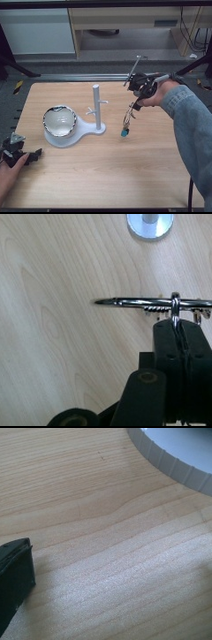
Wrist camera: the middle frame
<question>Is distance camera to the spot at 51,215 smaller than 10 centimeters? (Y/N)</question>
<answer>N.</answer>
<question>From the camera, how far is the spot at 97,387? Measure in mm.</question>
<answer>The depth is 315 millimeters.</answer>
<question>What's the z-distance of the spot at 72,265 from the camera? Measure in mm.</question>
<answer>Maybe 319 millimeters.</answer>
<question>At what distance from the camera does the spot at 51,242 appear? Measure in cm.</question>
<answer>The camera is 32.4 centimeters from the spot at 51,242.</answer>
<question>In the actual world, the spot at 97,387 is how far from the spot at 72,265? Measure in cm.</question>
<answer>I get 16.1 centimeters.</answer>
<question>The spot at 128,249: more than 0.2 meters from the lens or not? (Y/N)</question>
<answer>Y.</answer>
